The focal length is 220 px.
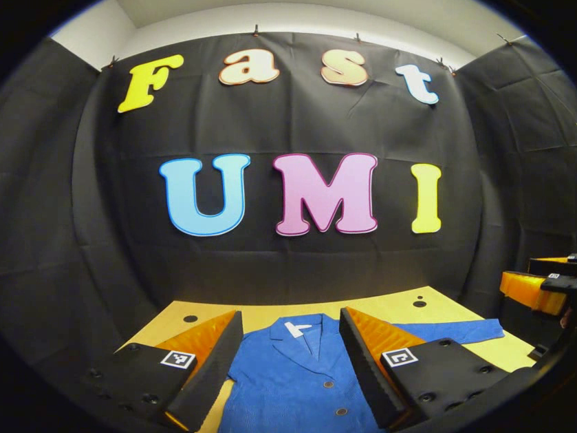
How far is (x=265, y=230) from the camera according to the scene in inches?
29.80

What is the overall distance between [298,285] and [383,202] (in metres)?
0.471

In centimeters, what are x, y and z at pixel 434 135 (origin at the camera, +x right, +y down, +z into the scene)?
(60.8, -38.8, 71.5)

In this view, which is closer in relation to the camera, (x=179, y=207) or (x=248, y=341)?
(x=248, y=341)

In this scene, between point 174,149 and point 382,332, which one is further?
point 174,149

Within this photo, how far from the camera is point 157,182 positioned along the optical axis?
2.391 feet

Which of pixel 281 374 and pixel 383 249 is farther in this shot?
pixel 383 249

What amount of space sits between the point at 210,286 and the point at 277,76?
3.165ft

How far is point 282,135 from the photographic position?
72.1cm

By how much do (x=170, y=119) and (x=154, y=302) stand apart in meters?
0.904

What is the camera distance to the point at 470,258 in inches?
29.80

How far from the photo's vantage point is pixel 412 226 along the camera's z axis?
29.53 inches

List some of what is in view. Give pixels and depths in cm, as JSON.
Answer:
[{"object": "yellow table", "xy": [399, 305], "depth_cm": 67.4}, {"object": "blue buttoned jacket", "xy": [296, 385], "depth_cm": 35.5}]

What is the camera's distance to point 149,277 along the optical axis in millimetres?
789

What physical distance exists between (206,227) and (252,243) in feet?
0.575

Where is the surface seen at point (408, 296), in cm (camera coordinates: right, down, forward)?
(48.5, 36.3, 73.8)

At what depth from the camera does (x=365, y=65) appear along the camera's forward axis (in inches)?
27.73

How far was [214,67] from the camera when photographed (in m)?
0.681
